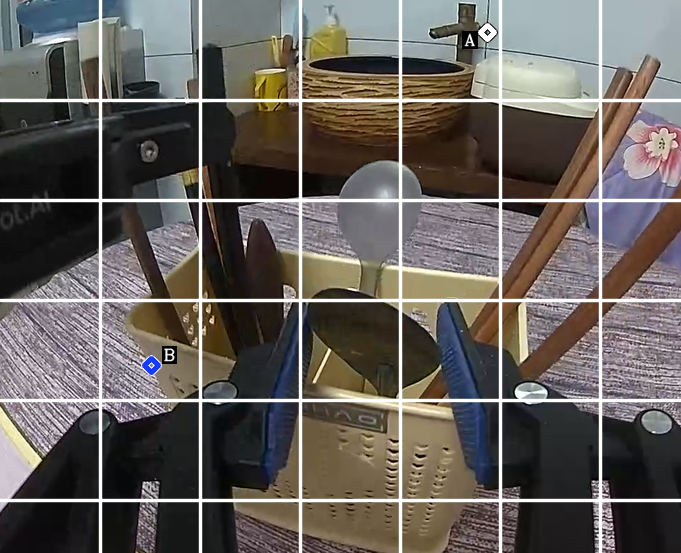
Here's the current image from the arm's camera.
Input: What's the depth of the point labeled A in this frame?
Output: The point labeled A appears at a camera distance of 36.8 inches.
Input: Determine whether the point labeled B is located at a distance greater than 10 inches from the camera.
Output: no
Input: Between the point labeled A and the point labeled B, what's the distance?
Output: The distance of the point labeled A from the point labeled B is about 43.8 inches.
